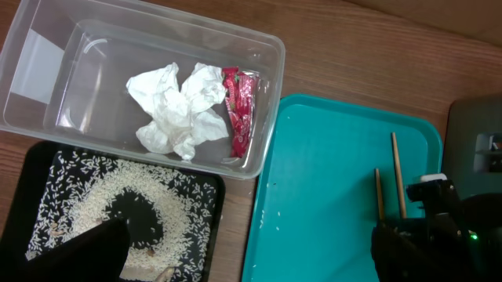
How far do I shift left or right to line up with the black tray near x=18, y=231 (centimeters)?
Answer:
Left by 32.4 centimetres
Does the end effector need a leftward or rightward shift to align with the white napkin near x=187, y=124?
Answer:
Left
